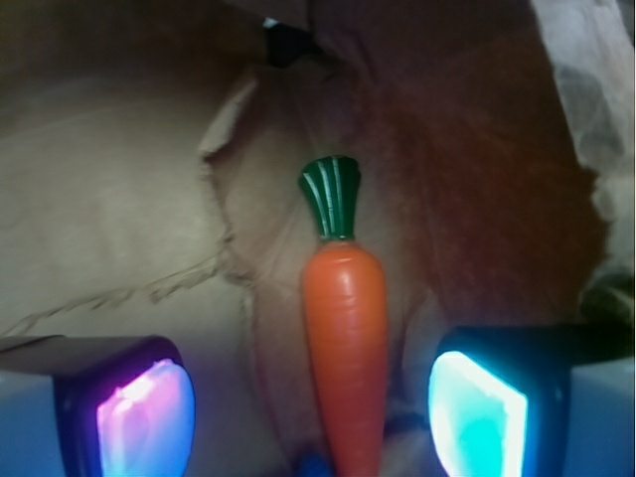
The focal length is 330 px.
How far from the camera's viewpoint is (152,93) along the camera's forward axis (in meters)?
0.12

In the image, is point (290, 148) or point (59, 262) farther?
point (290, 148)

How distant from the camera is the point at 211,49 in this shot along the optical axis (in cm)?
12.3

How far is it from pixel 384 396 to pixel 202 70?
13.7cm

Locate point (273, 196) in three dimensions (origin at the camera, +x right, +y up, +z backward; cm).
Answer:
(-1.1, 1.8, -12.4)

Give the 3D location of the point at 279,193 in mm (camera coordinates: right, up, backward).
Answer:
(-9, 19, -125)

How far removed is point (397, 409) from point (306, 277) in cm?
6.1

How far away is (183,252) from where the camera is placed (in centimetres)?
11.5

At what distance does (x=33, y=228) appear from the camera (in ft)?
0.33

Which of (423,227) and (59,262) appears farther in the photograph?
(423,227)

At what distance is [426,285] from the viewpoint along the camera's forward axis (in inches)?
5.00

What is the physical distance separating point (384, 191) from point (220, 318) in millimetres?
78

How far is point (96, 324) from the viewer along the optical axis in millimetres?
104

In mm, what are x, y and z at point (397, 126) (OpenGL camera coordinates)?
(35, 43, -119)

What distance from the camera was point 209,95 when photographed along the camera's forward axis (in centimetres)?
12.3

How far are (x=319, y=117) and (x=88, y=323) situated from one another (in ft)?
0.36

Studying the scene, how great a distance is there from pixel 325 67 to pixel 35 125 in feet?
0.35

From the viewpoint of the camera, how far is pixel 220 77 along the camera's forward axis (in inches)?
4.91

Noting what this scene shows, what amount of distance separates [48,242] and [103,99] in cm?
5.3

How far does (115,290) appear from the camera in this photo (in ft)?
0.35

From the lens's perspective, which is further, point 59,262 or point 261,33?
point 261,33
